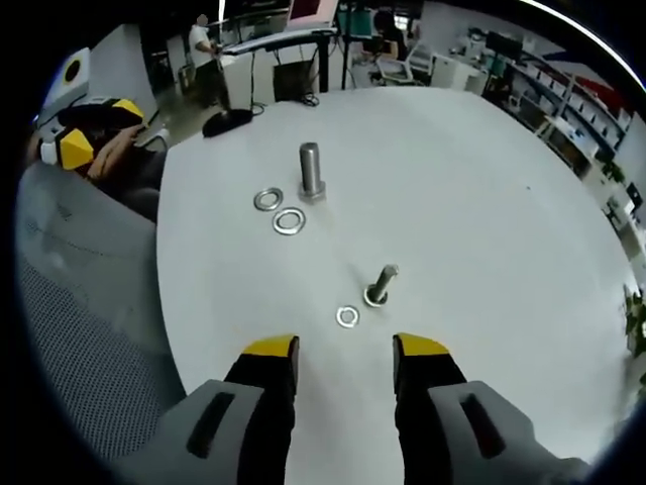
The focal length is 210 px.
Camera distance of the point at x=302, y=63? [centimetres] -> Maybe 148 centimetres.
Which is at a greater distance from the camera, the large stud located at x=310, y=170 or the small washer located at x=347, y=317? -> The large stud is the more distant one.
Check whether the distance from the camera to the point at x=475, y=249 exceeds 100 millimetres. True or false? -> True.
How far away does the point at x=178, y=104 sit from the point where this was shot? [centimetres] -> About 279 centimetres.
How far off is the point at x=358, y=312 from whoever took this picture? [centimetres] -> 17 centimetres, roughly.
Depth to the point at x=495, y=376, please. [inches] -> Depth: 5 inches.
